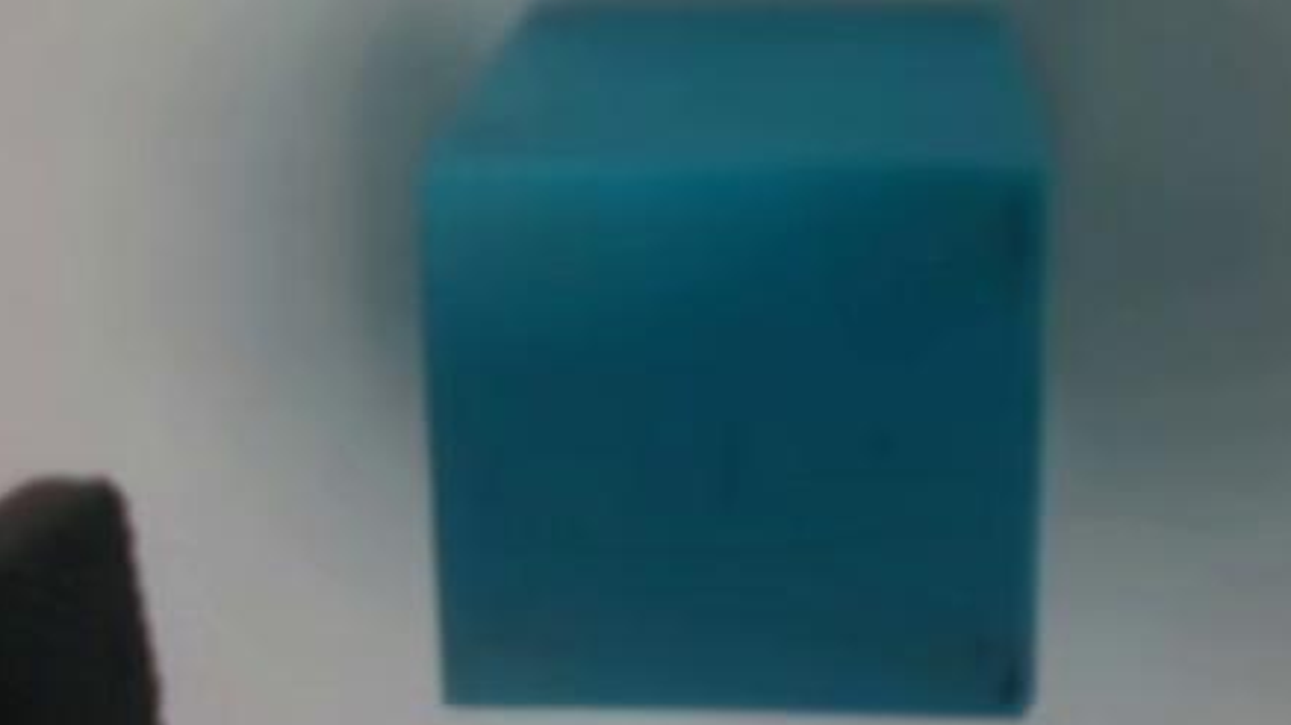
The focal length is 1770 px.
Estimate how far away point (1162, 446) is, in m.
0.15
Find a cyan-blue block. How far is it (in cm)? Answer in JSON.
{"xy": [732, 246], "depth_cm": 11.3}
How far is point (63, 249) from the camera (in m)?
0.15
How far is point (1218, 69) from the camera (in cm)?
14.2
